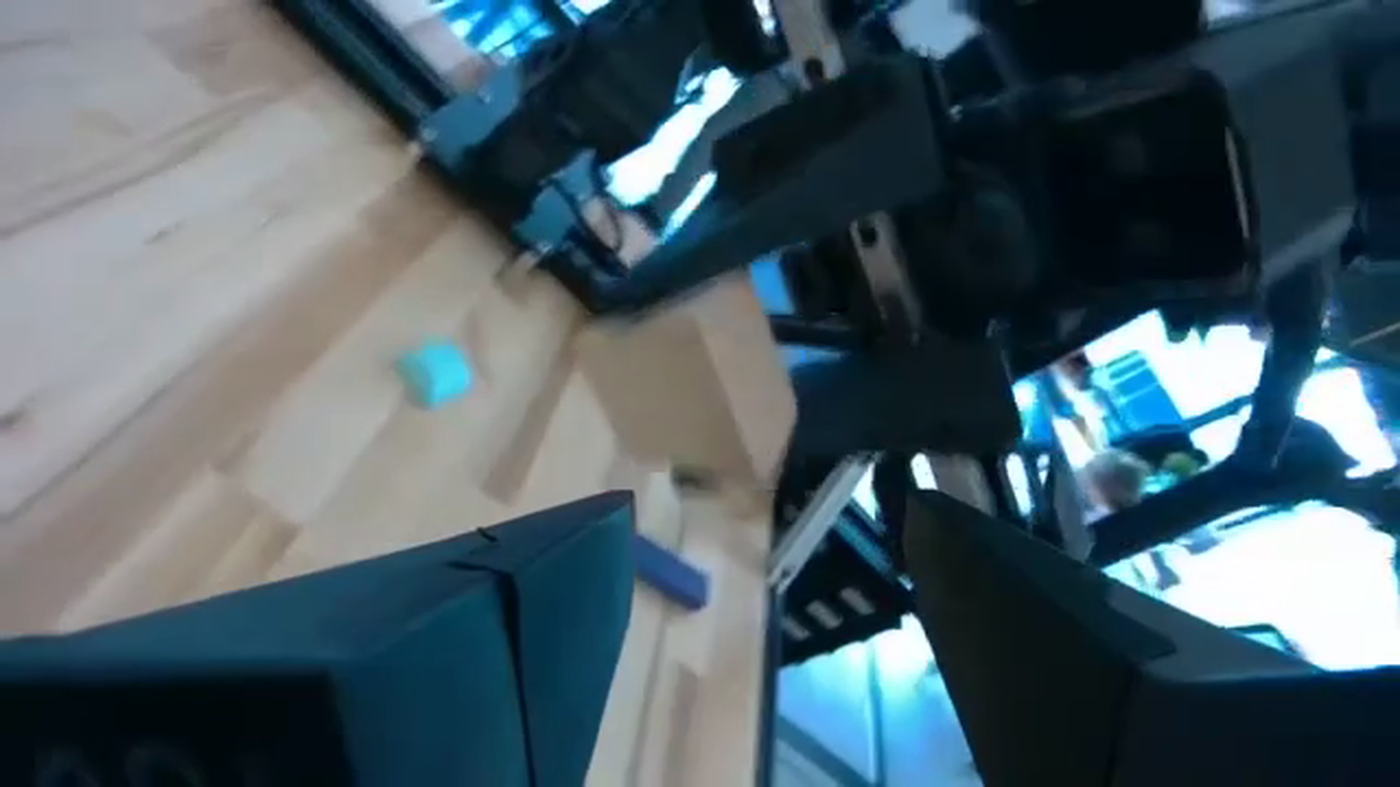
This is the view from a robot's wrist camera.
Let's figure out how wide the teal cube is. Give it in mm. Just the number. 36
